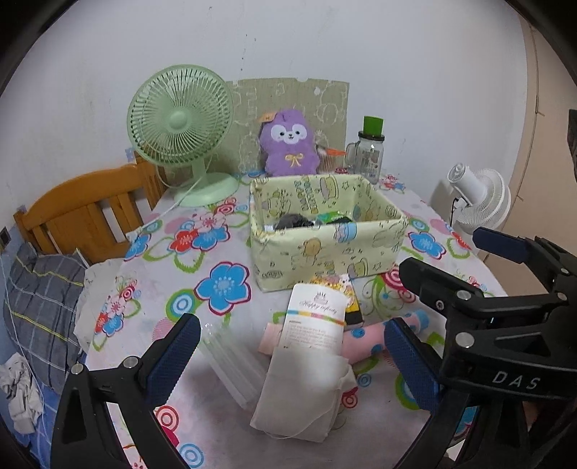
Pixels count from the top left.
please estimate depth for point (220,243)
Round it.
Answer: Somewhere near 38 cm.
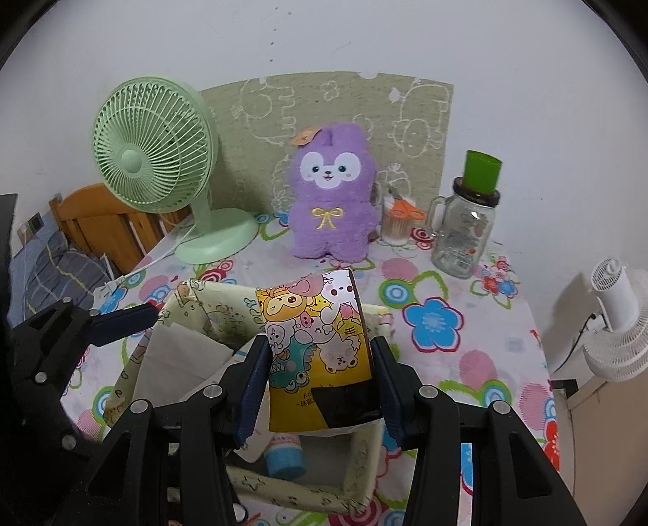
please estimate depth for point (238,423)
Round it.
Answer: Somewhere near 6 cm.
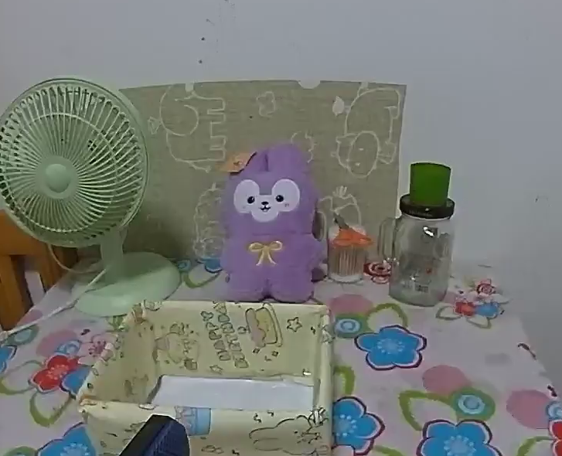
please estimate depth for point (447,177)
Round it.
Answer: Somewhere near 58 cm.
